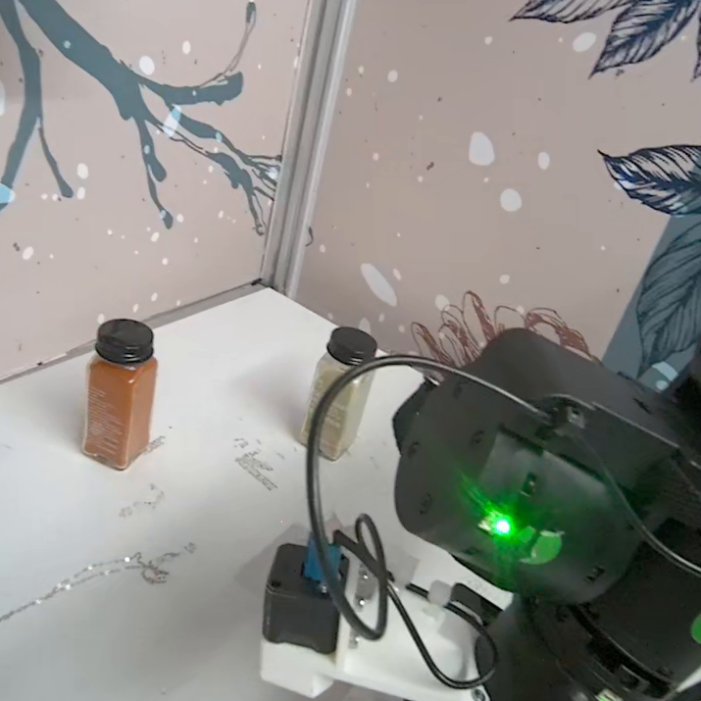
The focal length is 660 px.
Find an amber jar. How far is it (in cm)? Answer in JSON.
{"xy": [120, 394], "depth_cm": 49.7}
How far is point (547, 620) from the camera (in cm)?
23.9
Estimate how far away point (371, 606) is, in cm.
26.1
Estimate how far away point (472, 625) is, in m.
0.259
